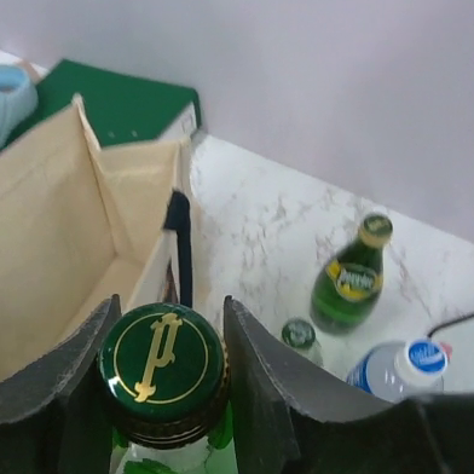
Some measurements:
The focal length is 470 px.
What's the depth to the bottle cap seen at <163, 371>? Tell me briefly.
Roughly 0.109 m.
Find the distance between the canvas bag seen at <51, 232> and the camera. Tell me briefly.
0.463 m from the camera.
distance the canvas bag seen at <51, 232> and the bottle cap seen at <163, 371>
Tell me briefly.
Somewhere around 0.377 m.
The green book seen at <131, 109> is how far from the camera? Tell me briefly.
About 0.699 m from the camera.
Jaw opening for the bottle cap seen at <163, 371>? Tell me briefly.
Probably around 0.029 m.
